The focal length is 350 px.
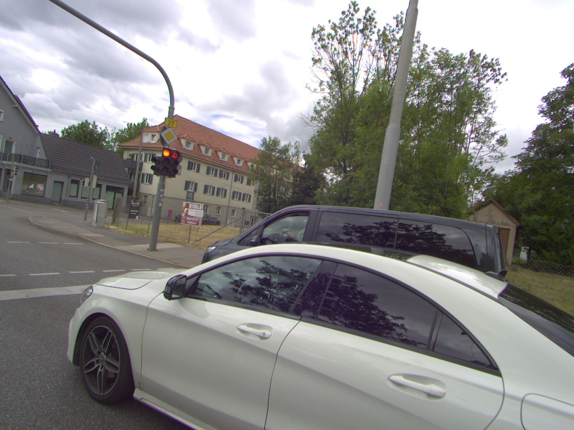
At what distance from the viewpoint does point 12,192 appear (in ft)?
115

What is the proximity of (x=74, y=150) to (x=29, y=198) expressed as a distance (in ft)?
25.6

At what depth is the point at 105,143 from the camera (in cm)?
5177

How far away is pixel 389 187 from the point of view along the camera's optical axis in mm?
9446

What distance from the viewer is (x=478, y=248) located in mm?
3913

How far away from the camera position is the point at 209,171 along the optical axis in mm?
56057

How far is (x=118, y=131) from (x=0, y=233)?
175 feet

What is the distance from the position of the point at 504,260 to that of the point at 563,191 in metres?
20.7

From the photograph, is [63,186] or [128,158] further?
[128,158]

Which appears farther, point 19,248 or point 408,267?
point 19,248

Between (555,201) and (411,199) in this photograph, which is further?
(555,201)

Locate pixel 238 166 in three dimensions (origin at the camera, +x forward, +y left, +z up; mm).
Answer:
(62149, 8507, 8079)

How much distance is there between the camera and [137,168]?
45.2 metres

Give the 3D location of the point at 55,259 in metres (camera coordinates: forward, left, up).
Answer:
(8.39, 5.40, -1.00)

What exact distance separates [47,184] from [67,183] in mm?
1888

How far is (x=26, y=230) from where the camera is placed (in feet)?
44.4

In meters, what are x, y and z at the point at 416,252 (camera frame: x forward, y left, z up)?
(2.16, -0.80, -0.22)

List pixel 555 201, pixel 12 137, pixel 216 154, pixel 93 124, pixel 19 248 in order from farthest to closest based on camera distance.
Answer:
pixel 216 154
pixel 93 124
pixel 12 137
pixel 555 201
pixel 19 248

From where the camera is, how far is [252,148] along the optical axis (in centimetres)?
7101

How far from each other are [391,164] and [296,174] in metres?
37.9

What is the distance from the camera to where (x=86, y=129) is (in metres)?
51.2

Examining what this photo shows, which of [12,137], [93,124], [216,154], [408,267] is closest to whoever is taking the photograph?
[408,267]

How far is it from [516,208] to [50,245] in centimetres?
2295
